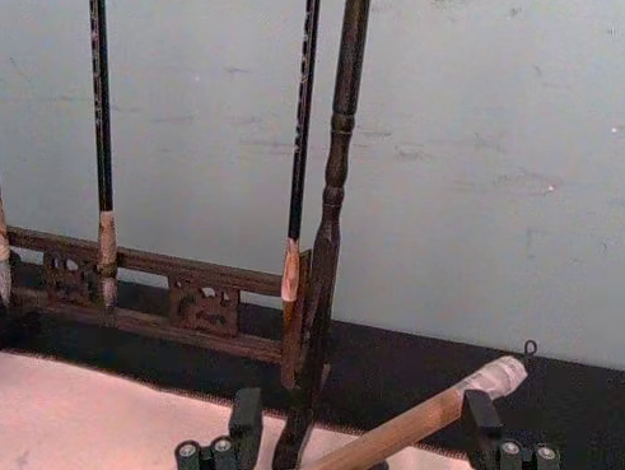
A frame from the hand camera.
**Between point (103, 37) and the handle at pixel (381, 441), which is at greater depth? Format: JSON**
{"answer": "point (103, 37)"}

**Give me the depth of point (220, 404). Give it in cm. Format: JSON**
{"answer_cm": 35.1}

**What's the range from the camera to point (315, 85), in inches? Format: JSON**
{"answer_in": 16.9}

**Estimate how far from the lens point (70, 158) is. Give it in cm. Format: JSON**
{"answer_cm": 51.0}

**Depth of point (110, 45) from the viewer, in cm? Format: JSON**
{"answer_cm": 46.4}

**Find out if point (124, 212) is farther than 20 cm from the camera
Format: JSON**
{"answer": true}

